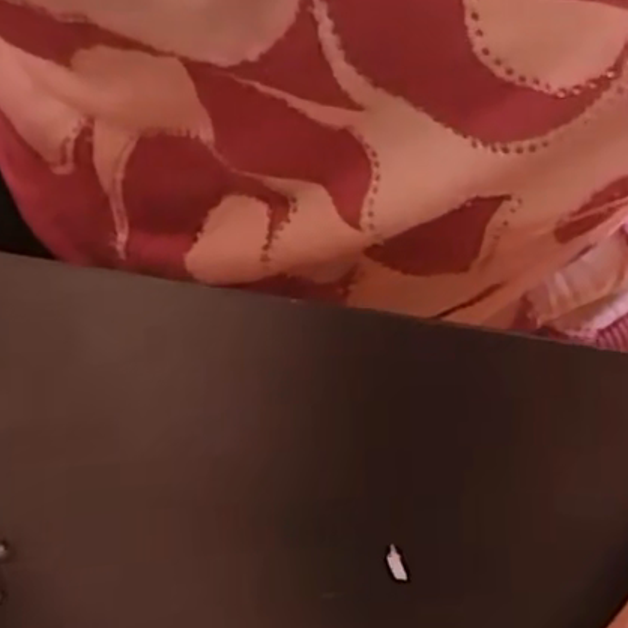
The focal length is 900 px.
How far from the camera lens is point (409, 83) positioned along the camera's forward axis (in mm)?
216

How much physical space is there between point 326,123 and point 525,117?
6.3cm

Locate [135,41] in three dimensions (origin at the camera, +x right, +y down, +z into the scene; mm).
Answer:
(-46, -72, 247)

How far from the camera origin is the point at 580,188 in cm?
24.4

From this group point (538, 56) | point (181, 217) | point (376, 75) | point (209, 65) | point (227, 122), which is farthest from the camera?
point (181, 217)

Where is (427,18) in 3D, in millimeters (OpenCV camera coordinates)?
(25, -65, 197)

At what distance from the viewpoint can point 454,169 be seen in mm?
245

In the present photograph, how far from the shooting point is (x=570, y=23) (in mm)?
184

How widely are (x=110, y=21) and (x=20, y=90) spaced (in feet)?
0.429

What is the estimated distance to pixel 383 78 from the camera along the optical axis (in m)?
0.218

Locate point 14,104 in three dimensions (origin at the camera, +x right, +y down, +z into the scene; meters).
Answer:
(-0.114, -0.081, 0.366)

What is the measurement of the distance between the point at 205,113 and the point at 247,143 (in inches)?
0.59

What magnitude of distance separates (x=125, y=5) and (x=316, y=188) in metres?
0.082

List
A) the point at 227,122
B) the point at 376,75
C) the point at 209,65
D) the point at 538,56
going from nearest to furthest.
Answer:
the point at 538,56 → the point at 376,75 → the point at 209,65 → the point at 227,122

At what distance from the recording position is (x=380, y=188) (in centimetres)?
25.9

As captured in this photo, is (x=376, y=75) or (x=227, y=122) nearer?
(x=376, y=75)

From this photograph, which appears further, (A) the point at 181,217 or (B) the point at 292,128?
(A) the point at 181,217

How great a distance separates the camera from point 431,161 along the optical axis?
246 millimetres

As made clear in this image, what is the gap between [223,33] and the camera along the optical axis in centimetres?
22.5

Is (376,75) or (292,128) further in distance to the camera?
(292,128)

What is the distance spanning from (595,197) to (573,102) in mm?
58

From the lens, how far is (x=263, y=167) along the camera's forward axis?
286 mm

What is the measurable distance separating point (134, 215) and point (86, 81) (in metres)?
0.061
